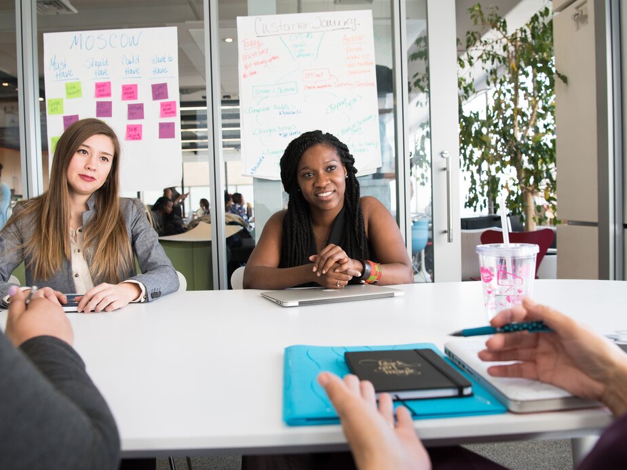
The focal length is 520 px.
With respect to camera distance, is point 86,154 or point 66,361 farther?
point 86,154

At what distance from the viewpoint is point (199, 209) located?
127 inches

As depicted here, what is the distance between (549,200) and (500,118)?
962 mm

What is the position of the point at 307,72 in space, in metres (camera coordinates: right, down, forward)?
(-0.04, -0.97, 3.13)

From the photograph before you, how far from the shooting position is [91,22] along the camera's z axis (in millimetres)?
3260

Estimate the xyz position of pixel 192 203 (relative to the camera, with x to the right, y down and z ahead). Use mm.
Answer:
(-741, -195, 3216)

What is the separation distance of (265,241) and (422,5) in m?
2.00

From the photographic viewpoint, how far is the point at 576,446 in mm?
1023

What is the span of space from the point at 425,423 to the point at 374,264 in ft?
3.54

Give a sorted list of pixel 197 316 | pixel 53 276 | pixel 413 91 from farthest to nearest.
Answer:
pixel 413 91
pixel 53 276
pixel 197 316

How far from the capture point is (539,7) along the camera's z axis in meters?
5.36

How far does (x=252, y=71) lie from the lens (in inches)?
124

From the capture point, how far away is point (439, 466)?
749 millimetres

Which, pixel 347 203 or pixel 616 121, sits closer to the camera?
pixel 347 203

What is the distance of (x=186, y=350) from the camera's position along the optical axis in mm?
963

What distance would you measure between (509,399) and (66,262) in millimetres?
1689

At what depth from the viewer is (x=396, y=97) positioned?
3.17m

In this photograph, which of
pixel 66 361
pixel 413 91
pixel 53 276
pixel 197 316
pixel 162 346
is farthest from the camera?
pixel 413 91

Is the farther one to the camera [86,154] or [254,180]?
[254,180]

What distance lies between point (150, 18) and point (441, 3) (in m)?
1.78

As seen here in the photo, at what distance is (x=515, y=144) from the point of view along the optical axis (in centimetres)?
498

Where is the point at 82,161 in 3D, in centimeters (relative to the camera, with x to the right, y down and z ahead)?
(-87, -28, 198)

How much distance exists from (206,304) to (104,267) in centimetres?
59
